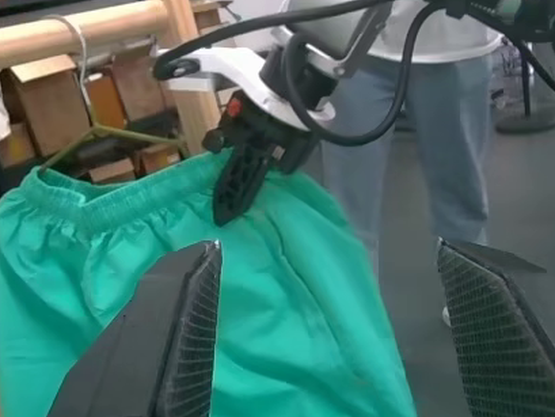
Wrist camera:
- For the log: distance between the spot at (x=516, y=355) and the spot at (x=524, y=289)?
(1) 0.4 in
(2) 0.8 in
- 1
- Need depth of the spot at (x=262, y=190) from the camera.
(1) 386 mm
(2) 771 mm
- 1
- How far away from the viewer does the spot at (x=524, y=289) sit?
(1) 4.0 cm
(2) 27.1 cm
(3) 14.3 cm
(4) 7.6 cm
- 4
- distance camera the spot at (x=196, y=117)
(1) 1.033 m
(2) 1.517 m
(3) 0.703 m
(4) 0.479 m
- 4
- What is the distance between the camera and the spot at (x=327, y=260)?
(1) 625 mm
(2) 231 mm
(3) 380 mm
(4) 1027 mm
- 3
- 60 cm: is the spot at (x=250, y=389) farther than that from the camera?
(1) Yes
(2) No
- 2
